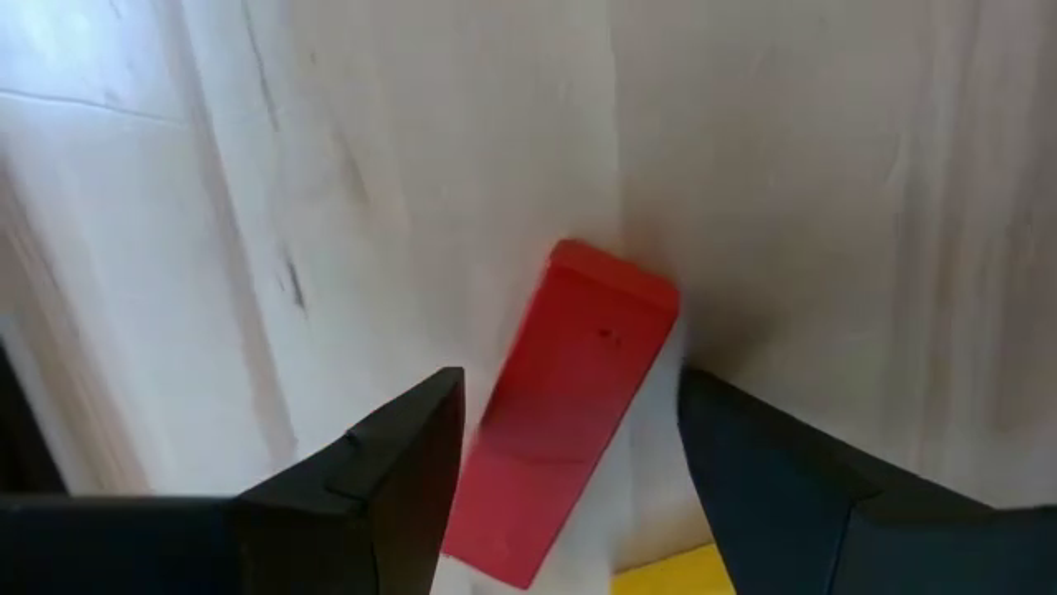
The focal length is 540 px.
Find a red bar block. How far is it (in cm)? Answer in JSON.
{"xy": [603, 311], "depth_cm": 8.7}
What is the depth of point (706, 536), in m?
0.12
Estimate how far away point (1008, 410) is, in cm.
9.0
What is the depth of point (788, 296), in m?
0.09
